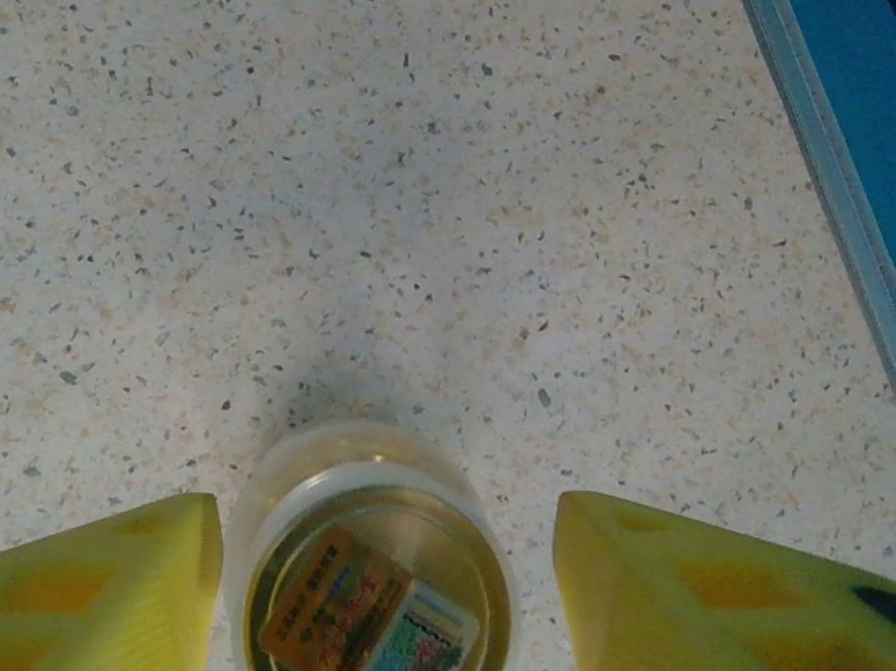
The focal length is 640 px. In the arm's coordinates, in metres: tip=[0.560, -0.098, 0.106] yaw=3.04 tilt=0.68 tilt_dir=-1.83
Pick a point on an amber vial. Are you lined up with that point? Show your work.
Amber vial: at (361, 598)
Going straight down, the gripper lands at: (387, 523)
Gap right in the picture ≈ -0.005 m
Gap up in the picture ≈ -0.008 m
Picture right, in the arm's axes = (cos(yaw), sin(yaw)) = (cos(3.04), sin(3.04)) = (-0.995, 0.101)
Picture up, in the arm's axes = (-sin(yaw), cos(yaw)) = (-0.101, -0.995)
Move = gap right × picture right + gap up × picture up = -0.005 × (-0.995, 0.101) + (-0.008) × (-0.101, -0.995) = (0.006, 0.007) m
Target = tip + move = (0.560, -0.098) + (0.006, 0.007) = (0.566, -0.091) m
Length of the move = √(0.006² + 0.007²) = 0.009 m
Lined up (within 0.02 m)? 0.009 < 0.02, so yes
